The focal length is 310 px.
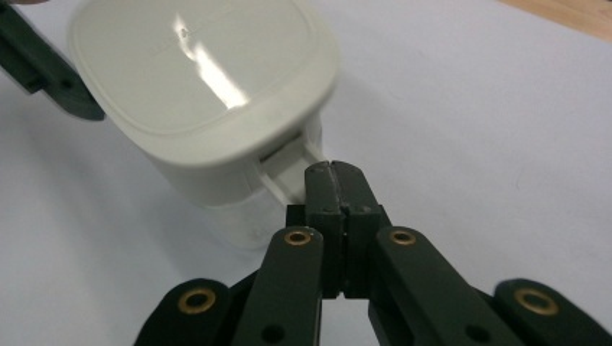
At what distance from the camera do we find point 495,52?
25.1 cm

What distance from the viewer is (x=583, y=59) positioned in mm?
237

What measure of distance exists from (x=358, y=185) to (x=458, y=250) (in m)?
0.11

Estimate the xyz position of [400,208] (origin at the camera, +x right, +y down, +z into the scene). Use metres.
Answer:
(0.058, 0.022, 0.190)

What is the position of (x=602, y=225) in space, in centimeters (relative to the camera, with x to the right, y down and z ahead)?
(16.4, 2.9, 17.2)

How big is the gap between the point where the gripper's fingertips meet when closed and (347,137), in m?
0.12

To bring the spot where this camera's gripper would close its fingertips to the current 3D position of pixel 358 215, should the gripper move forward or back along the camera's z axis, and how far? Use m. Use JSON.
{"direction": "back", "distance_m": 0.033}

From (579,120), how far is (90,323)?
32.9 centimetres

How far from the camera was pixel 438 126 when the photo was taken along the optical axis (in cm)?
21.9

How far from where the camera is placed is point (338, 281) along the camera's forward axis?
8.0cm

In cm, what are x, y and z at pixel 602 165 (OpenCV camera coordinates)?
(18.2, -0.5, 19.1)

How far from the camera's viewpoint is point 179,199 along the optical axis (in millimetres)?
208

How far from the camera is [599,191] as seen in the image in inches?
7.20

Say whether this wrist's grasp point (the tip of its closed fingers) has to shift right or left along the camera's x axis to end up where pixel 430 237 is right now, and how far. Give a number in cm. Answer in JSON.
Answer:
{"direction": "right", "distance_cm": 6.3}

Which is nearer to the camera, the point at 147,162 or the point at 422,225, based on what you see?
the point at 422,225

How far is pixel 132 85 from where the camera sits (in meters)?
0.11

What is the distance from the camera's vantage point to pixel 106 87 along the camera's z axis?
4.19 inches

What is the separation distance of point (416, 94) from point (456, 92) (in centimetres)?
2.9

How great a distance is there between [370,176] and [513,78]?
0.459 ft

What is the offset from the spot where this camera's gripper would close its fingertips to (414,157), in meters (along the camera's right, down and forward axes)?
(0.064, -0.016, 0.095)

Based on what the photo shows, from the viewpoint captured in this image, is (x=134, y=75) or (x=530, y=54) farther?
(x=530, y=54)

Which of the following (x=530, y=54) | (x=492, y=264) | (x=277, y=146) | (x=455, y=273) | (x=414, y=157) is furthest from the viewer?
(x=530, y=54)

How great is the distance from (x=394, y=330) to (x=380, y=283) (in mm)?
10

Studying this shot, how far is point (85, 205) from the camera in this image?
8.41 inches

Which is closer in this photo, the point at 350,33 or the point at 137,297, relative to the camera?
the point at 137,297

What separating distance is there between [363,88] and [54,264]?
24.1 cm

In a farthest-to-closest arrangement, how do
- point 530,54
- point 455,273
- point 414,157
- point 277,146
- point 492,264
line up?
point 530,54 → point 414,157 → point 492,264 → point 277,146 → point 455,273
